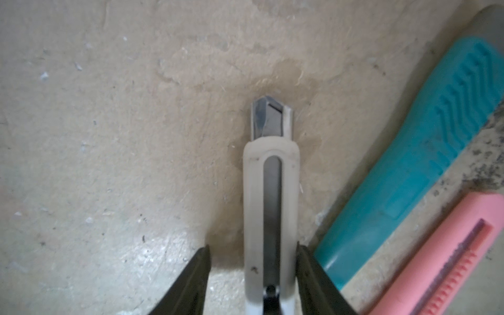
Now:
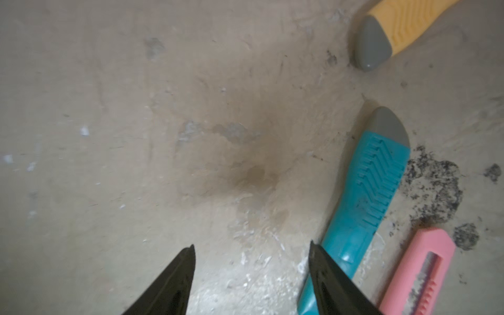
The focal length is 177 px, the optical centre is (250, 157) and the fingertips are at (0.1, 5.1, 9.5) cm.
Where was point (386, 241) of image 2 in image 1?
[428, 201]
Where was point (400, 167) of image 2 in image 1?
[495, 98]
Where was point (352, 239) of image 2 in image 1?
[405, 187]
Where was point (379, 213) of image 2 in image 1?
[450, 157]
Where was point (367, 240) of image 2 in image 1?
[423, 191]
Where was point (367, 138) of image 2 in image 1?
[467, 46]
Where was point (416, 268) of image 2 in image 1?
[460, 236]
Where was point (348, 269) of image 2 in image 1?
[388, 226]
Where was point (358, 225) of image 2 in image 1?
[419, 169]
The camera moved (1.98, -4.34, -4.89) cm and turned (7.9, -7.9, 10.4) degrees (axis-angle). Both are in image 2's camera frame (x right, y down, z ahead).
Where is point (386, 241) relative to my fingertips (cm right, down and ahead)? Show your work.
Match in image 1: (428, 201)
Lens distortion: small
With the camera's turn undone = (428, 201) rotated by (-7.9, 7.9, -10.4) degrees = (503, 195)
Parallax in x = 503 − 386 = 117 px
Pixels from centre = 503 − 250 = 253 px
Depth = (focal length × move right − pixels from centre × move ahead) / parallax = (177 × 1.98 − 253 × (-4.89)) / 117 = (350.46 − (-1237.17)) / 117 = 1587.63 / 117 = 13.6 cm
Right of the camera ≈ 10.5 cm
Down from the camera ≈ 6.1 cm
From the fingertips = (right, down, depth) − fingertips = (10.5, 6.1, 13.6) − (0.1, 5.1, 9.5) = (10.4, 1.0, 4.1) cm
Would the fingertips close on that exact spot? no
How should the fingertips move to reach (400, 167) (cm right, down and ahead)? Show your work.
Match in image 1: (495, 98)
Lens distortion: small
With the camera's turn undone = (495, 98) rotated by (-7.9, 7.9, -10.4) degrees = (547, 62)
Parallax in x = 547 − 400 = 147 px
Pixels from centre = 547 − 250 = 297 px
Depth = (focal length × move right − pixels from centre × move ahead) / parallax = (177 × 1.98 − 297 × (-4.89)) / 147 = (350.46 − (-1452.33)) / 147 = 1802.79 / 147 = 12.3 cm
Right of the camera = (x − centre x) × depth / focal length = (400 − 250) × 12.3 / 177 = 10.4 cm
Down from the camera = (y − centre y) × depth / focal length = (167 − 157) × 12.3 / 177 = 0.7 cm
From the fingertips = (right, down, depth) − fingertips = (10.4, 0.7, 12.3) − (0.1, 5.1, 9.5) = (10.3, -4.4, 2.8) cm
Would the fingertips close on that exact spot? no
